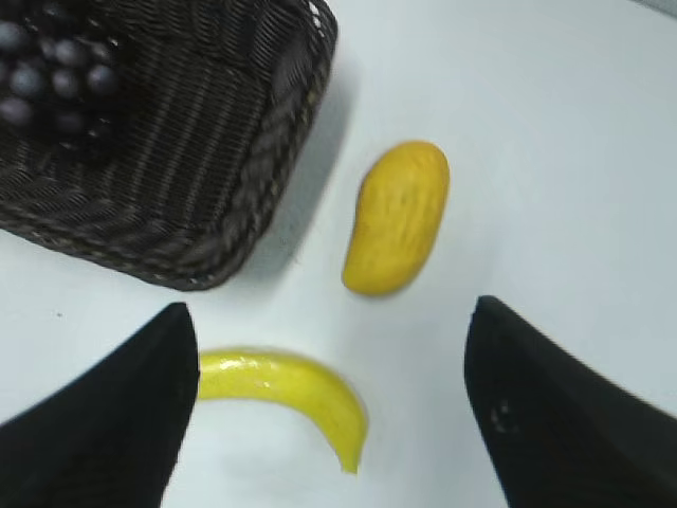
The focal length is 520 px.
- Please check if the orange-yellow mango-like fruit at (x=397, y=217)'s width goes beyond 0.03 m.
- yep
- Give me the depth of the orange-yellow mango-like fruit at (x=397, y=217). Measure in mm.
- 328 mm
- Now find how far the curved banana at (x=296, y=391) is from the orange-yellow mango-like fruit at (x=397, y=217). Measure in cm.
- 13.1 cm
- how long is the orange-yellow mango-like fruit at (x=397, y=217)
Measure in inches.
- 4.2 in
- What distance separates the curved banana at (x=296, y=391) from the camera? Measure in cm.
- 34.0 cm
